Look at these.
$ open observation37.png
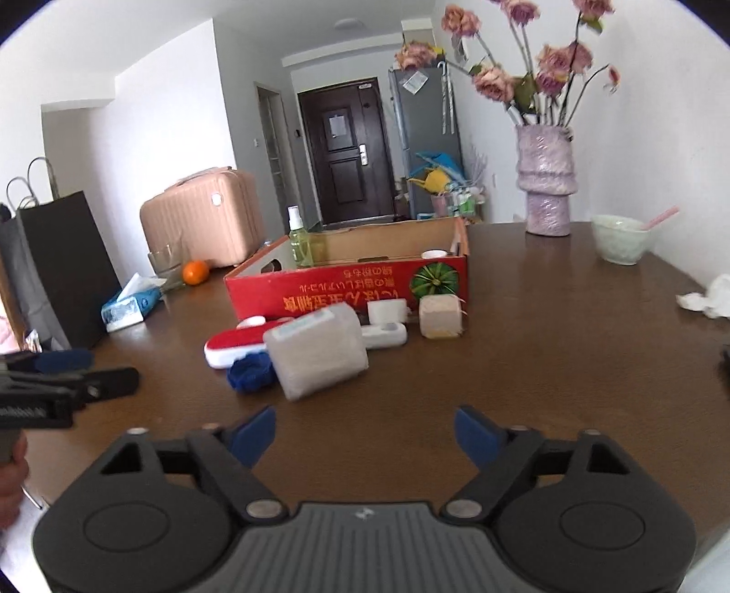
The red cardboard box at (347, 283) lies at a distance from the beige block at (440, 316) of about 13 cm.
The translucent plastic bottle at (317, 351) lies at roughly 29 cm from the camera.
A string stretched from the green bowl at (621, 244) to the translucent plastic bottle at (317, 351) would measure 51 cm.
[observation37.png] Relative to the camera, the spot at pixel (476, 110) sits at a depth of 188 cm.
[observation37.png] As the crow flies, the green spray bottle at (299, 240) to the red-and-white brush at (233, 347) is 29 cm.
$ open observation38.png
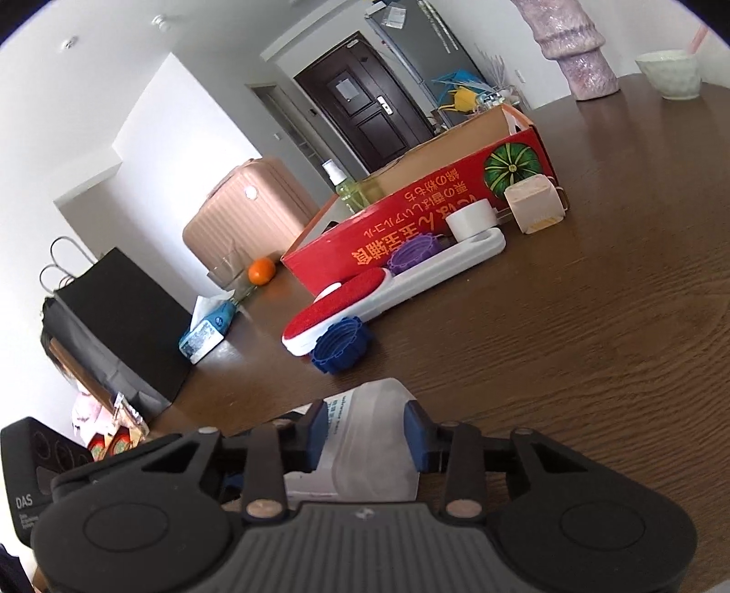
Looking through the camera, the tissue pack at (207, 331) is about 62 cm away.
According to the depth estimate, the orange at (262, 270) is 71 cm from the camera.
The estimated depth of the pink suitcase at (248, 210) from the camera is 70 cm.
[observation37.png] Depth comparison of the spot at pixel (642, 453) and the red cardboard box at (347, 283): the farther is the red cardboard box at (347, 283).
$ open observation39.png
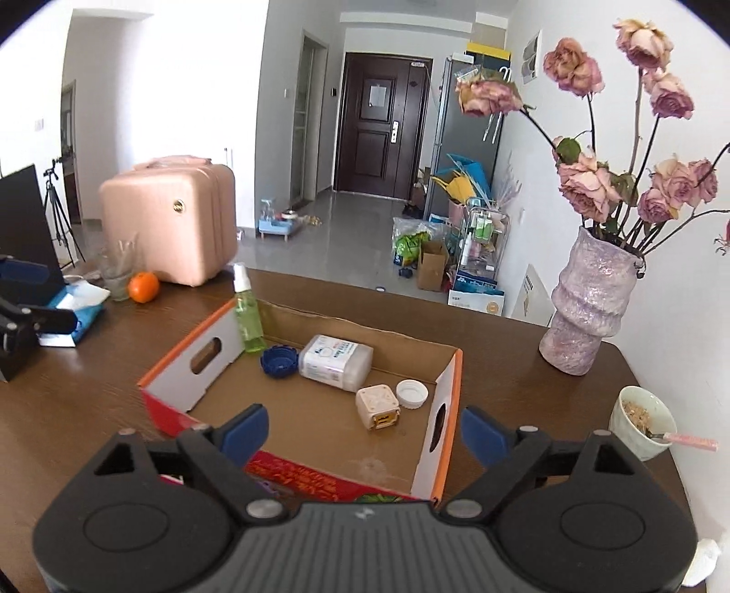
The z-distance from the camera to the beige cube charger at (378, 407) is 39 cm.
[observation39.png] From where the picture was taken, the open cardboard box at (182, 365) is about 37 cm away.
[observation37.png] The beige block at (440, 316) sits 35 cm from the camera.
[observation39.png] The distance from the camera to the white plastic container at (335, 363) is 43 cm.
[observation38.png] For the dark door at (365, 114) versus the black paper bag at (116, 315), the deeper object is the dark door.
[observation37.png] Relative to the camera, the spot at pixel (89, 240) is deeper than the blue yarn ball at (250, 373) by 22 cm.
